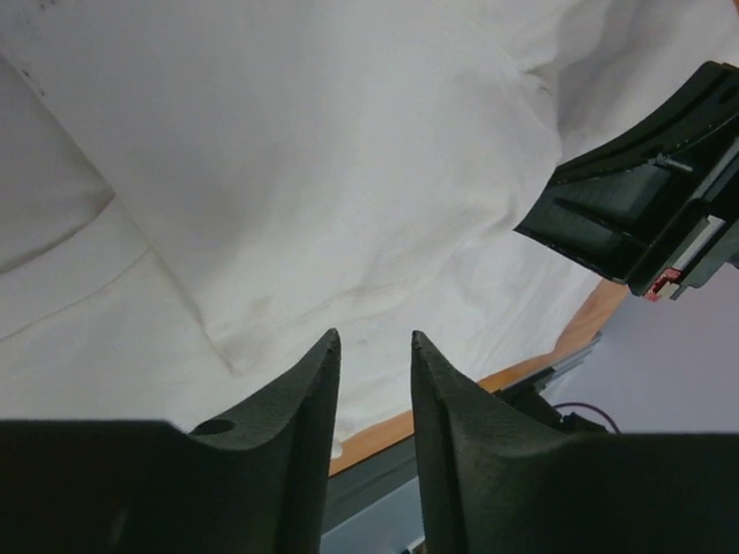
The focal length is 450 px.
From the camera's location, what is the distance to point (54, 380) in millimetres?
157

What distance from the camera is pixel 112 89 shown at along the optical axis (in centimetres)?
11.5

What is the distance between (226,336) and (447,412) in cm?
14.2

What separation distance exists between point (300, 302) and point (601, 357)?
83.0 centimetres

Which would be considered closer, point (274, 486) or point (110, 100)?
point (274, 486)

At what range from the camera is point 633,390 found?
84.8 cm

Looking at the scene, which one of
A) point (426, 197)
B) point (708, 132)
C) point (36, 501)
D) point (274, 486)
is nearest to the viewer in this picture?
point (36, 501)

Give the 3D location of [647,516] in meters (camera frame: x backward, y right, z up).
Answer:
(-0.029, 0.018, -0.016)

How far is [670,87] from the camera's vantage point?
0.34 metres

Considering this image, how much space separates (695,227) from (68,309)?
0.806ft

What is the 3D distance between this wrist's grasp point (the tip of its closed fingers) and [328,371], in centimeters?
3.8

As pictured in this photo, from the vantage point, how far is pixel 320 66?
0.15 metres

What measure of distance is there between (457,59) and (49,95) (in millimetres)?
145

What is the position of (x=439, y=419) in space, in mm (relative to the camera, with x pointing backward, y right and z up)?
(-80, 11, -25)

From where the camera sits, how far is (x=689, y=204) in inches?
7.78

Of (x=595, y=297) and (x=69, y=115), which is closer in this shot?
(x=69, y=115)

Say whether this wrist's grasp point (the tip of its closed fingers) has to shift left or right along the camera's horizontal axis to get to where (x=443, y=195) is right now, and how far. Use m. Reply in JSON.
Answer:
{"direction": "right", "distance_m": 0.036}

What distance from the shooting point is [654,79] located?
1.042ft

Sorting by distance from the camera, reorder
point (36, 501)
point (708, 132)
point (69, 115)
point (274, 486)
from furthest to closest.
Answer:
point (708, 132) > point (69, 115) > point (274, 486) > point (36, 501)

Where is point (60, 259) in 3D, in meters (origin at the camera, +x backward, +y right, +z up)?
(-0.133, -0.094, 0.006)

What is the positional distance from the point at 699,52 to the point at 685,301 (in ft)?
1.79

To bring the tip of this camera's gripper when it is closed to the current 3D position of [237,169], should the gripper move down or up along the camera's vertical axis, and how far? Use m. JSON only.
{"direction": "up", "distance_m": 0.058}

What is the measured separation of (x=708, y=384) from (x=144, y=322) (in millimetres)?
890

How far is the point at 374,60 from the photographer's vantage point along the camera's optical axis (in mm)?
161

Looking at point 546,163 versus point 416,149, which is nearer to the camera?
point 416,149

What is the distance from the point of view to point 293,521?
2.60 inches

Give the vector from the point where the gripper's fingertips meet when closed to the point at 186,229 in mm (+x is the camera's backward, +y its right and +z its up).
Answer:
(-5, -64, 38)
